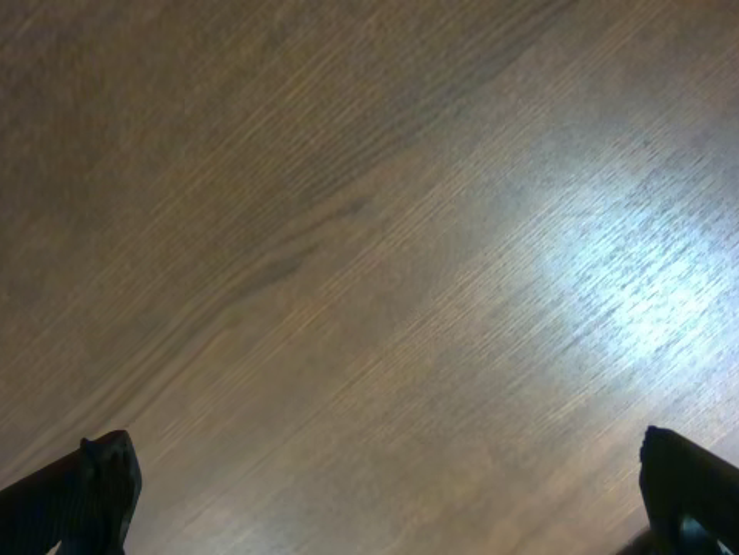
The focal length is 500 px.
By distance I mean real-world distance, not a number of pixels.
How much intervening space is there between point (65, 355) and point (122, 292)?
50mm

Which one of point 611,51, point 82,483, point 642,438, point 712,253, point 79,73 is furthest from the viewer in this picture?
point 642,438

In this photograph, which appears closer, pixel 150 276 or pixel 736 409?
pixel 150 276

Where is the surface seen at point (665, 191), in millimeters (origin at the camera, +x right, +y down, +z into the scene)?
(174, -50, 289)

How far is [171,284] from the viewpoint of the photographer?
10.79 inches

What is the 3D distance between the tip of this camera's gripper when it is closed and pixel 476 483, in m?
0.264

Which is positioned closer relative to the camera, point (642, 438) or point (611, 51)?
point (611, 51)

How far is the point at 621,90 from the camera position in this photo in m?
0.271

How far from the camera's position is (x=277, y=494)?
315mm

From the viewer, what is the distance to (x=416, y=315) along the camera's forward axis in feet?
0.963

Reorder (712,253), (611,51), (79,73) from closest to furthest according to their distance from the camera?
1. (79,73)
2. (611,51)
3. (712,253)

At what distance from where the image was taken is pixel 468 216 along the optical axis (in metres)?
0.281

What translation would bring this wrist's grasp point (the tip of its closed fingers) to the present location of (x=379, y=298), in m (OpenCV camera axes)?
(0.005, -0.023, 0.194)

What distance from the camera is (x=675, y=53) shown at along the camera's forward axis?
269 millimetres

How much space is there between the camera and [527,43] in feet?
0.854

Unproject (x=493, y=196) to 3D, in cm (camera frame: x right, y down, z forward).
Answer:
(7.0, -4.5, 27.9)

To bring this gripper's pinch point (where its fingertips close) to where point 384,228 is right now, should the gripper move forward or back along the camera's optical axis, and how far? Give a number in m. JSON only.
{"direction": "forward", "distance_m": 0.183}

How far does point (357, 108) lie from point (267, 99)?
0.047m

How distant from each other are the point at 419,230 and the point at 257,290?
0.096 metres

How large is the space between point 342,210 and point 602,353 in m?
0.187

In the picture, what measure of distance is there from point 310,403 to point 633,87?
25.8 cm

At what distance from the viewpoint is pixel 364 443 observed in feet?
1.024

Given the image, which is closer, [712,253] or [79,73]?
[79,73]

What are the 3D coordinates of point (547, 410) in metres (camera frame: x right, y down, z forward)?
(0.115, 0.086, 0.319)

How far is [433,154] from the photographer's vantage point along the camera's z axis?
0.270m

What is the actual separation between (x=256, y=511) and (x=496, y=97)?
28.6 centimetres

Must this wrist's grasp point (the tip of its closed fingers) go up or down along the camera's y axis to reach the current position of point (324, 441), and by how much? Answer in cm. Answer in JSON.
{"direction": "down", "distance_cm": 6.7}
